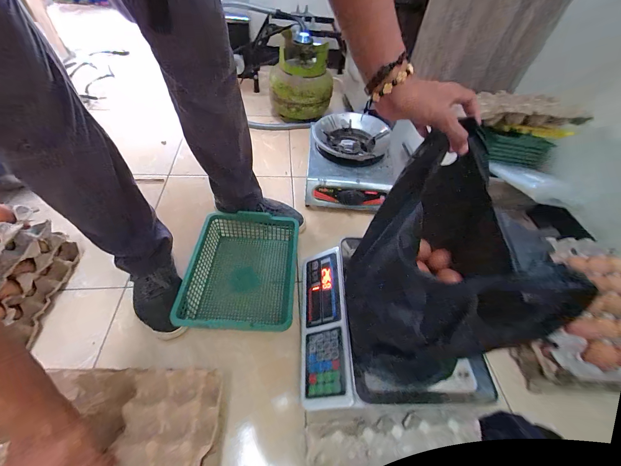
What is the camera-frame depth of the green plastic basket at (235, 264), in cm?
62.3
